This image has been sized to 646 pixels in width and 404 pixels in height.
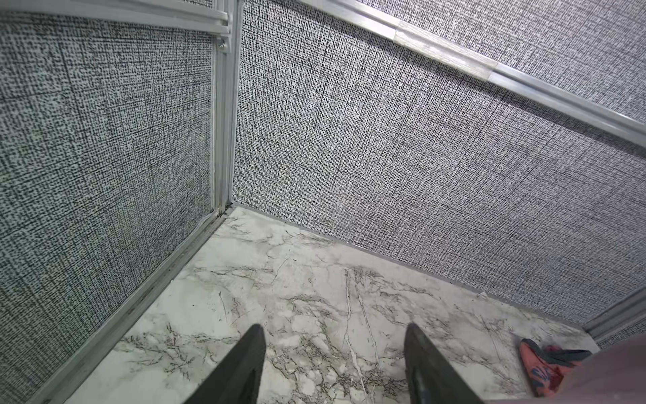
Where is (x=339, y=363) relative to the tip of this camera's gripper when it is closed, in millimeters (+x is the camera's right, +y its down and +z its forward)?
(14, 210, 309)

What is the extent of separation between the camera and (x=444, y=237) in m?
0.645

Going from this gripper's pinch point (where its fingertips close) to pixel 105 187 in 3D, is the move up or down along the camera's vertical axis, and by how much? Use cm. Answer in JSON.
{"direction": "up", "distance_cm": 7.7}

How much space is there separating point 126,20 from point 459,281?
878 millimetres

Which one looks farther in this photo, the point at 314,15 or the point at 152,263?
the point at 152,263

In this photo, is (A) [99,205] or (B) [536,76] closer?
(A) [99,205]

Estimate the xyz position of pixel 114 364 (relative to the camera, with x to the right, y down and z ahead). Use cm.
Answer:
(-30.3, 20.5, 31.3)

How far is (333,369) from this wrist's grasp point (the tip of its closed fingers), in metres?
0.369

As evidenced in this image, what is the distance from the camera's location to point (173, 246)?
522mm

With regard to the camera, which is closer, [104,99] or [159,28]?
[104,99]

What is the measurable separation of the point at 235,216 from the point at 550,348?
85.8 cm

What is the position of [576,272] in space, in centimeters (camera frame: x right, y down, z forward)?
(70.6, 17.6, 64.7)

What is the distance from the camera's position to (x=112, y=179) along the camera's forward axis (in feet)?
1.095

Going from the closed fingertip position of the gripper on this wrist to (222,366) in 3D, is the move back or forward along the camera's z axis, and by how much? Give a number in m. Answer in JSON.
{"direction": "back", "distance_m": 0.025}

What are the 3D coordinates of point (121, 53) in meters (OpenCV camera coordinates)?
(-0.274, -0.187, 0.294)

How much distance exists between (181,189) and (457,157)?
0.630 meters

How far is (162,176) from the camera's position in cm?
42.3

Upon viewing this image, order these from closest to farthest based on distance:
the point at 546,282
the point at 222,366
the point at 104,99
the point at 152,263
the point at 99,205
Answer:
the point at 222,366
the point at 104,99
the point at 99,205
the point at 152,263
the point at 546,282

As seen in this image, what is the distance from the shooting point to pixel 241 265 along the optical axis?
49.3cm

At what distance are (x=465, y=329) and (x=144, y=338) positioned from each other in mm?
651

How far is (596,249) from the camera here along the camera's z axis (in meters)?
0.606

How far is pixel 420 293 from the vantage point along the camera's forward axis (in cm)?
59.1

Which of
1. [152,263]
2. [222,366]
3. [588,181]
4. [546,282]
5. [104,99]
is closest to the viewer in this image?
[222,366]

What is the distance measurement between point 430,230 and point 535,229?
0.869ft

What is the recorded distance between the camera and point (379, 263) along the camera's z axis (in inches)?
24.90

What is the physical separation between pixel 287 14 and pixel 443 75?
1.081 ft

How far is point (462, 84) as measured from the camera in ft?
1.510
